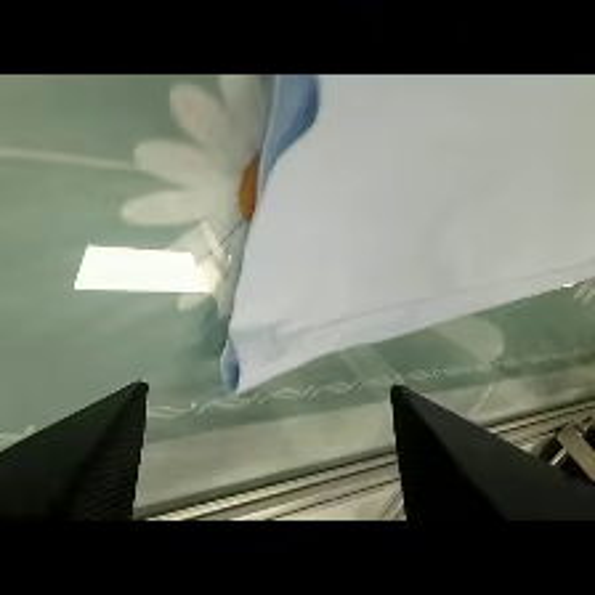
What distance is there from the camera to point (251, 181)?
0.23m

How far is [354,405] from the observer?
0.38m

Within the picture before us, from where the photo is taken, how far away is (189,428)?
300mm

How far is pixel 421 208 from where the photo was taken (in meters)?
0.29

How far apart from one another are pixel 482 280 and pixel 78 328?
235 mm

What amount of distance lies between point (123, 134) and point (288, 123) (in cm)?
5.7

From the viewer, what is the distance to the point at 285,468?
0.38 meters

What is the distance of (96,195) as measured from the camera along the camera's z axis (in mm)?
196

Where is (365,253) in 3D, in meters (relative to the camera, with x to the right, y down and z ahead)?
(0.040, -0.024, 0.288)

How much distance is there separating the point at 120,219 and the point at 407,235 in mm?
144

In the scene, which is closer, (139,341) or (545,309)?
(139,341)

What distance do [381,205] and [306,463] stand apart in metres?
0.18

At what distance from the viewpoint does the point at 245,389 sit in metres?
0.30

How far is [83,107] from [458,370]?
0.32 metres

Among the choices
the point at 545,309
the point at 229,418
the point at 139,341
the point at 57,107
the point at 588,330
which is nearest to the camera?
the point at 57,107

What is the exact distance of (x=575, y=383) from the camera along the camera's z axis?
1.907 ft

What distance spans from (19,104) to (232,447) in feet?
0.69

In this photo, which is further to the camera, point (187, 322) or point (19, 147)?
point (187, 322)

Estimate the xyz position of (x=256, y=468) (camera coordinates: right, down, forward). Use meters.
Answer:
(-0.012, 0.091, 0.358)

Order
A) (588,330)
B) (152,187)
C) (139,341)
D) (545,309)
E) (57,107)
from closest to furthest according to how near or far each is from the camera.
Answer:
(57,107) → (152,187) → (139,341) → (545,309) → (588,330)

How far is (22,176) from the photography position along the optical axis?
181 mm

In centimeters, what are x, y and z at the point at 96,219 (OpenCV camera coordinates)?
(-5.7, -2.8, 20.1)
